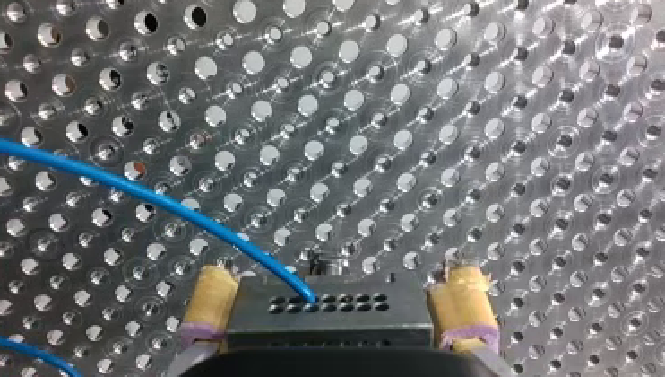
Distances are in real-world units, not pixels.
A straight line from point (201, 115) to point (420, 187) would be 10.2 centimetres long.
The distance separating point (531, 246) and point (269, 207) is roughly 12.5 centimetres.
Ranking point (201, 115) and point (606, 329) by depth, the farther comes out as point (606, 329).
